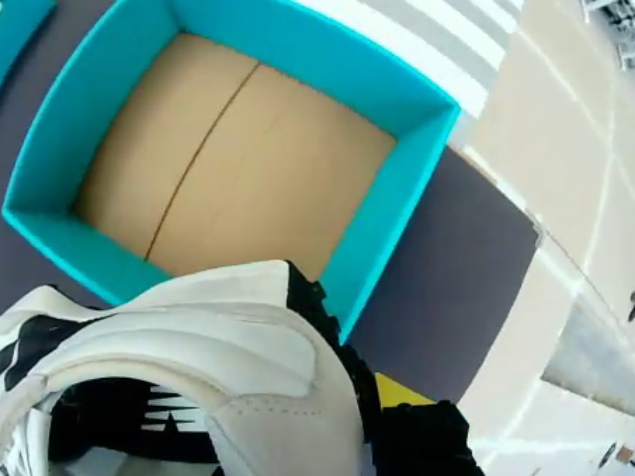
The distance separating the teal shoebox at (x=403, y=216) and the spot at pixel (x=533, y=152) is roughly 166 cm.
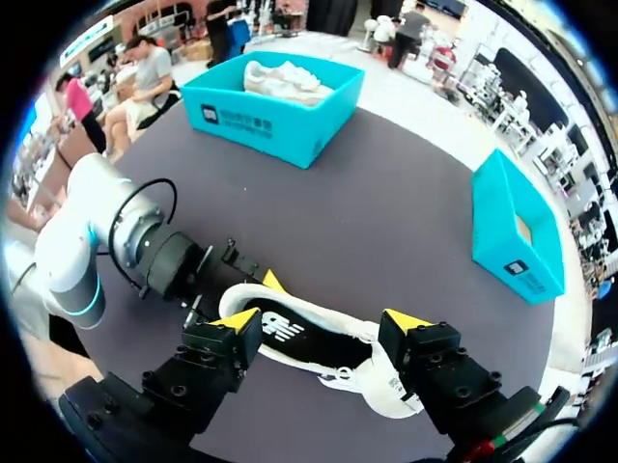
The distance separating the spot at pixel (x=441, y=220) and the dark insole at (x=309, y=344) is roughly 37 cm.
